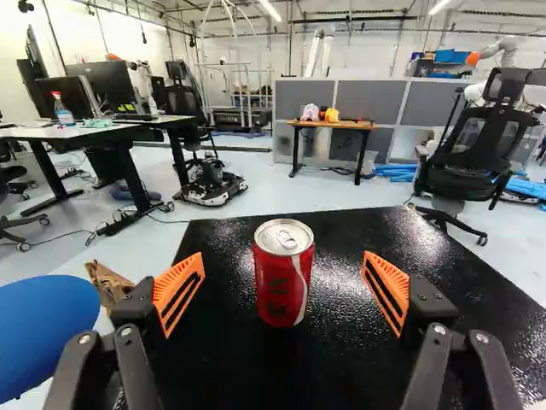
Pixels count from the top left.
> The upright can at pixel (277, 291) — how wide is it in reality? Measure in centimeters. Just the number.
5.3
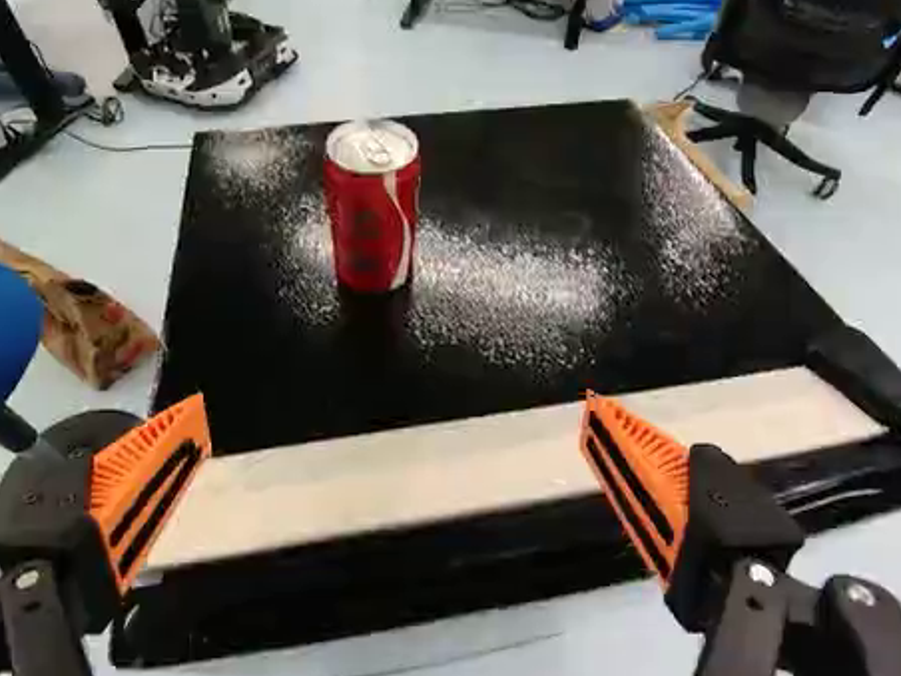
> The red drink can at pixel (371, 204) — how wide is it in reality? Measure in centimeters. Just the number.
5.6
